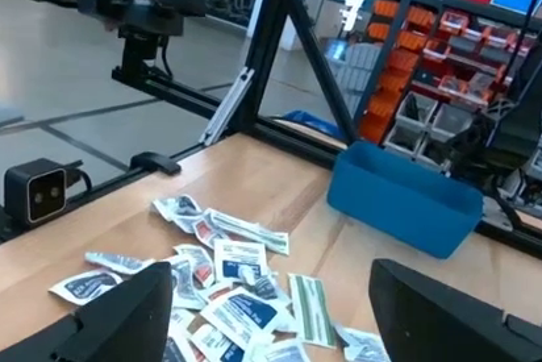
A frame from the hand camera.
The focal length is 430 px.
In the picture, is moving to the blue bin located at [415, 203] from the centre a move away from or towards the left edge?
away from

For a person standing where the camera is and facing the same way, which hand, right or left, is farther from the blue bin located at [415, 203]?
left

